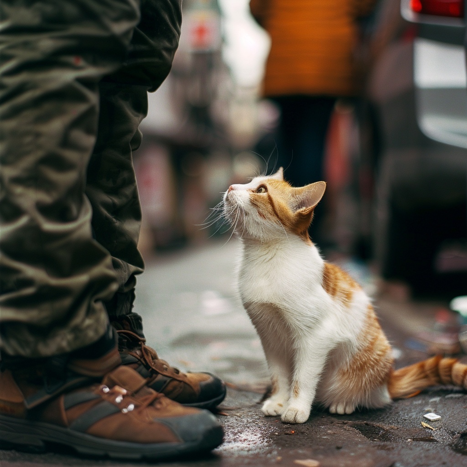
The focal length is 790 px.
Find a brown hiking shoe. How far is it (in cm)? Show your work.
Location: (170, 375)
Endpoints: (118, 344), (219, 403)
Size in pixels = sqrt((219 - 118)^2 + (403 - 344)^2) = 117 px
Physical size: about 16.0 cm
Distance = focal length * physical size / size in pixels = 790 * 16.0 / 117 = 108.0 cm
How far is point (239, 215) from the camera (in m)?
1.146
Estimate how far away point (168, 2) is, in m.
1.090
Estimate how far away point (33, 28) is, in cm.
90.4
